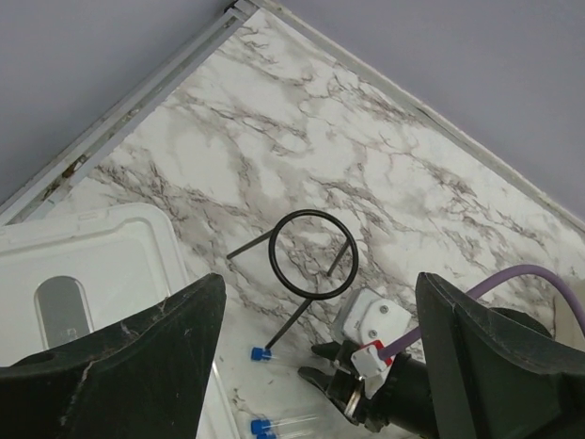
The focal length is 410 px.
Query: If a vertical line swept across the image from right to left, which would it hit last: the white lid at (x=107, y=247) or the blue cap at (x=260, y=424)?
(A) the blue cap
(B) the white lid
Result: B
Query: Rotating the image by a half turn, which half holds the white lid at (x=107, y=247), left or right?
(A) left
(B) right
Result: B
